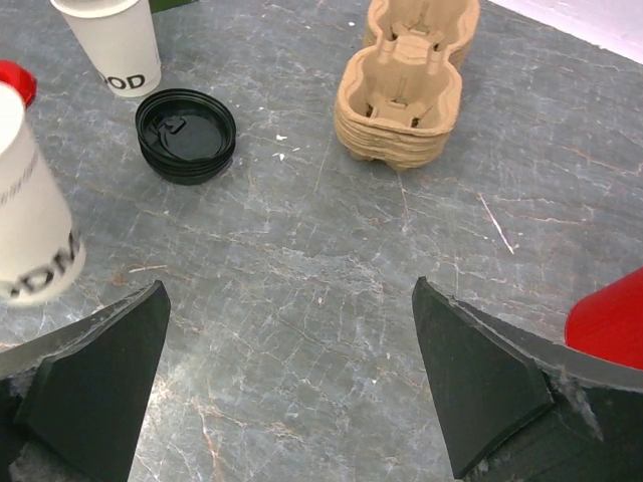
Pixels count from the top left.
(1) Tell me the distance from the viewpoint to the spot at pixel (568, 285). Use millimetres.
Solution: That's 404 millimetres.
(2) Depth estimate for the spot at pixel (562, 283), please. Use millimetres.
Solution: About 405 millimetres from the camera.
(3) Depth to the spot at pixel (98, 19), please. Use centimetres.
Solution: The spot at pixel (98, 19) sits about 37.1 centimetres away.
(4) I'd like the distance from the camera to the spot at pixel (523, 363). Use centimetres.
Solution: Maybe 8.2 centimetres.
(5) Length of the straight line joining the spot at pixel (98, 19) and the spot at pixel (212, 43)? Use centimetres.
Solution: The distance is about 16.5 centimetres.
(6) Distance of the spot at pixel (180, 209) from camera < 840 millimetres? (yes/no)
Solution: Yes
